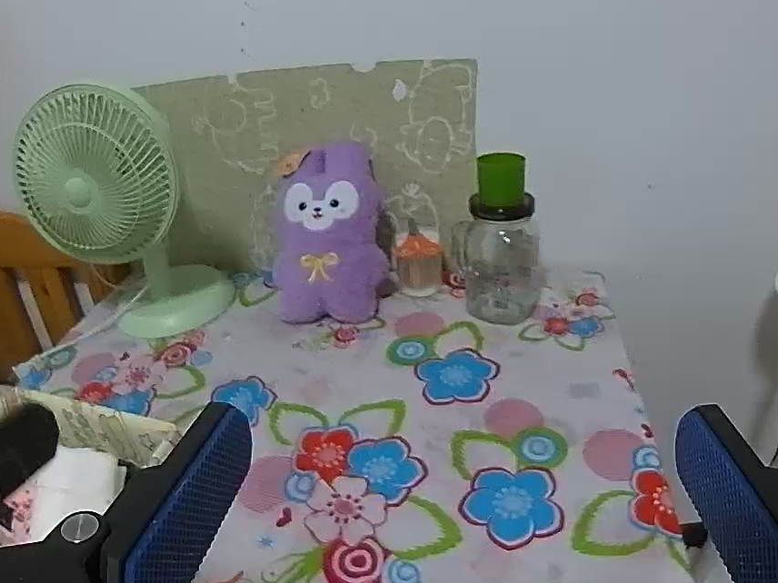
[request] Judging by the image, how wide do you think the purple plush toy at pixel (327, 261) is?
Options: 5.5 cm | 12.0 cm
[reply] 12.0 cm
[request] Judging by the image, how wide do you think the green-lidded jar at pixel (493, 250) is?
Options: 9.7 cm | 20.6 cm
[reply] 9.7 cm
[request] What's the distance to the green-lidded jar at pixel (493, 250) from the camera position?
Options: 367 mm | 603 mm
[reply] 603 mm
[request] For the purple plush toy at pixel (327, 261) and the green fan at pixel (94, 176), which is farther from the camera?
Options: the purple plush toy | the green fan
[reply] the purple plush toy
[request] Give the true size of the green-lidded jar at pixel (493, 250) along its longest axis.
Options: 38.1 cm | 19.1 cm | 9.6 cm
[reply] 19.1 cm
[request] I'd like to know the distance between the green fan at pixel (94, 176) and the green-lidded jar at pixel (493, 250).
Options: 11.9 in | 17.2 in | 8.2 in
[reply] 17.2 in
